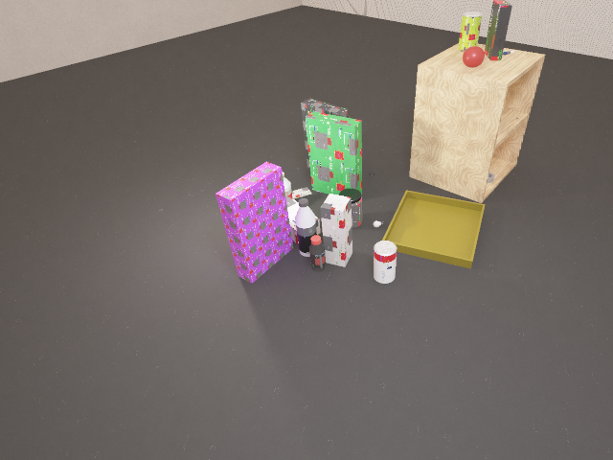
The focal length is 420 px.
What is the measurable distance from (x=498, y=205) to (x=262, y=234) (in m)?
0.869

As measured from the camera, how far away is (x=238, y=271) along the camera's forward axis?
4.260 feet

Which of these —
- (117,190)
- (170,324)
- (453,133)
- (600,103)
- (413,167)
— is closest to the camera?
(170,324)

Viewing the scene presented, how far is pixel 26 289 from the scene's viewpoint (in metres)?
1.363

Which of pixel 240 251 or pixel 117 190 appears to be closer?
pixel 240 251

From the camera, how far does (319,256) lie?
4.125 feet

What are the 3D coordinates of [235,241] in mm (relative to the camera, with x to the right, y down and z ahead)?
(-201, 34, 1204)

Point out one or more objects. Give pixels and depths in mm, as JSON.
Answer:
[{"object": "can", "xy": [469, 30], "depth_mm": 1411}, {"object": "bottle", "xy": [317, 254], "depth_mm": 1251}]

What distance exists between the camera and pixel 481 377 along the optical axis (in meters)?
0.969

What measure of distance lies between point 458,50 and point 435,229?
67.5 centimetres

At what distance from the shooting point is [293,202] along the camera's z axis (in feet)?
4.886

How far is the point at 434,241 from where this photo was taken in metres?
1.352

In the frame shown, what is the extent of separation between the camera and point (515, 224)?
1381mm

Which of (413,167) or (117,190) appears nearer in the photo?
(413,167)

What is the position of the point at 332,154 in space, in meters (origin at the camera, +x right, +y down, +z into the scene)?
(0.097, -0.271, 1.495)

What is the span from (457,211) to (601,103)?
129.0cm

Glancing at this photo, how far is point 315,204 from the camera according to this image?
1.576 metres

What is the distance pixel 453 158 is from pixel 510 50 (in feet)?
1.444
